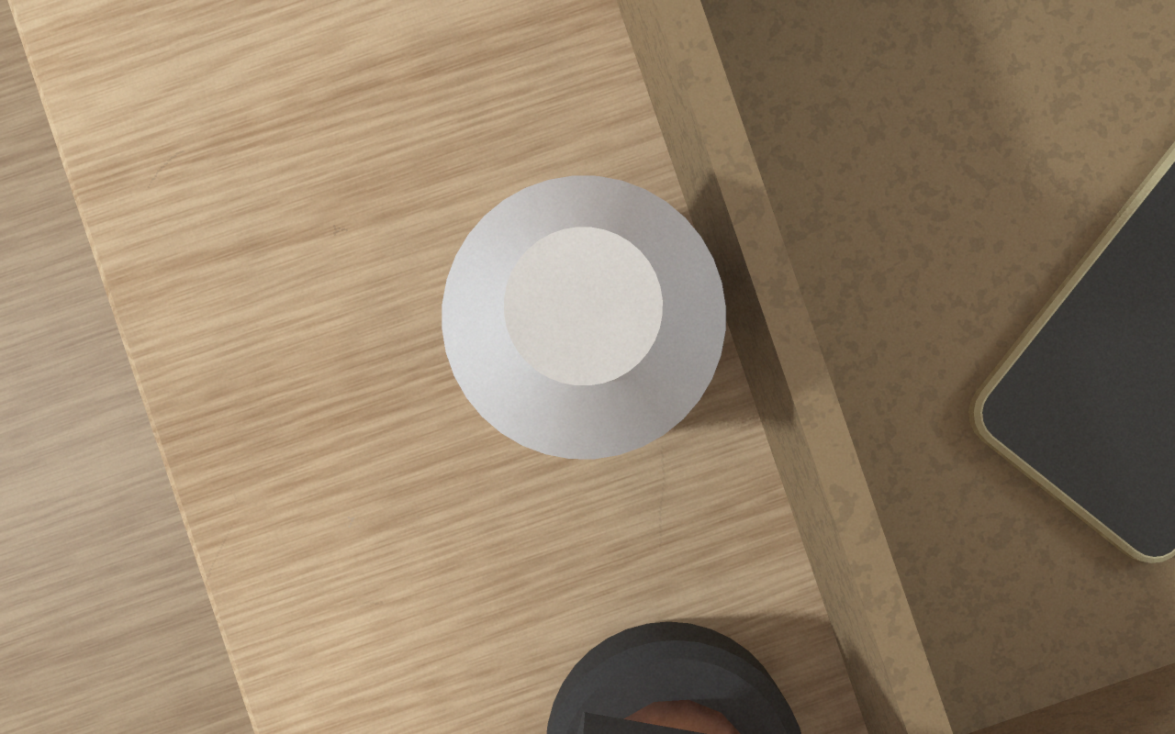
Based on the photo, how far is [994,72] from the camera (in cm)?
37.7

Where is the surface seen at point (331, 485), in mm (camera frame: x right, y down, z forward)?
(-76, 35, 379)

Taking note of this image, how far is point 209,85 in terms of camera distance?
1.246 ft

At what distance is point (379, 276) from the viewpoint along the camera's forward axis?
379 millimetres

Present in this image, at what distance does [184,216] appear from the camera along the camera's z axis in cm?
37.9

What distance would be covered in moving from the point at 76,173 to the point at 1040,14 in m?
0.29

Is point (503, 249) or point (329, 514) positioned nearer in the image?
point (503, 249)

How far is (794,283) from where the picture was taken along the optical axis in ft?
1.00

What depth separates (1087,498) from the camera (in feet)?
1.21

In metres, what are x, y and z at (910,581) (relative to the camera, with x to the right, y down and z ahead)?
(0.095, 0.063, 0.375)

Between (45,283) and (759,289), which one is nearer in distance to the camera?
(759,289)

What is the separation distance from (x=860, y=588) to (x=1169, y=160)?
166mm

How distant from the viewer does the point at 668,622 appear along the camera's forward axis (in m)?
0.37

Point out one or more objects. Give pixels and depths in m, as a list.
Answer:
- bottle (583, 316): 0.241 m

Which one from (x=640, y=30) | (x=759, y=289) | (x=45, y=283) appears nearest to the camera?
(x=759, y=289)

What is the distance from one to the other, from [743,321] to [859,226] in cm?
5.8

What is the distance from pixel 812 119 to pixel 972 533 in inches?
5.14

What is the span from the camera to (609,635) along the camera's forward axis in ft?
1.24
